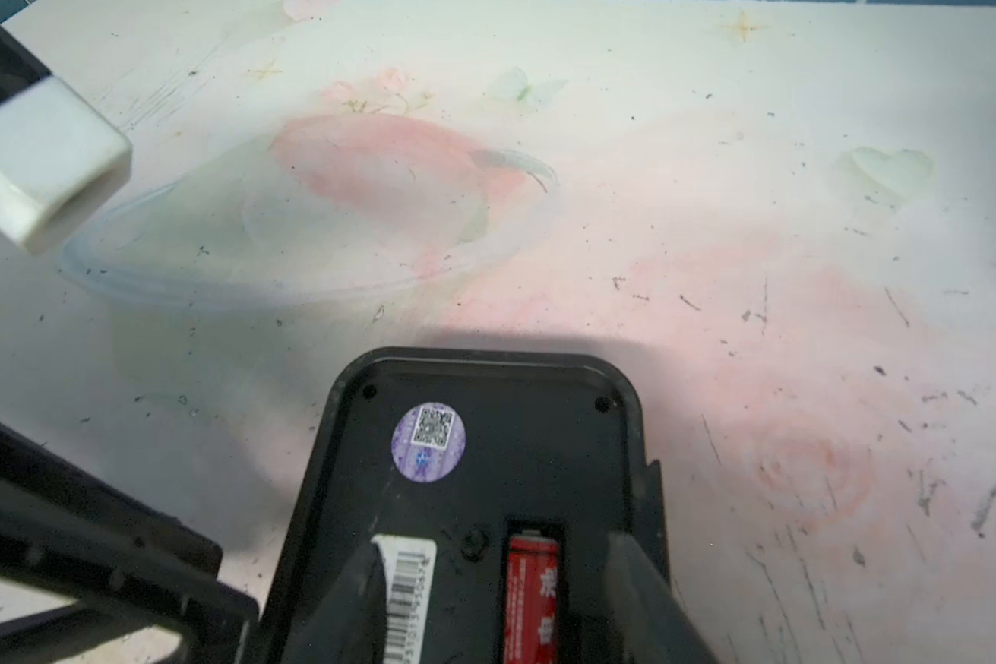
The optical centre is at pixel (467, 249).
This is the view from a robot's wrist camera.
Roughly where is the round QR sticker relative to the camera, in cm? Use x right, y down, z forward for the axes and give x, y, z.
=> (-1.5, 5.0, 15.8)
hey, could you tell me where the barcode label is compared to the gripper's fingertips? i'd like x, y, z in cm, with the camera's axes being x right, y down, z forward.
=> (-2.0, 3.1, 3.6)
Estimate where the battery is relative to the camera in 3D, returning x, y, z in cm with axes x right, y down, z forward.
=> (1.2, 8.3, 12.8)
